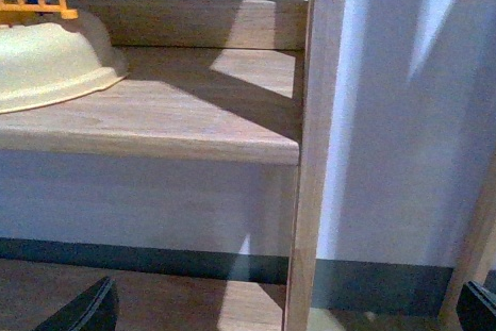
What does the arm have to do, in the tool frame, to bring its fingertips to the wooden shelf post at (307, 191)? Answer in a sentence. It's 32 mm right, 65 mm down and 177 mm forward in the gripper's frame.
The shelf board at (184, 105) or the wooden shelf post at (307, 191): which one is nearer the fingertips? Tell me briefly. The wooden shelf post, it's closer.
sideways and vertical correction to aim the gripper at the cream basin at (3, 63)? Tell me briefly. You'd go 184 mm left and 8 mm up.
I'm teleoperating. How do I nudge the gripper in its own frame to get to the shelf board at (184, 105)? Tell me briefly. It's 58 mm left, 29 mm down and 254 mm forward.
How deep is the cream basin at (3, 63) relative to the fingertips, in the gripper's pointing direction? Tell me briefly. About 238 mm, forward only.
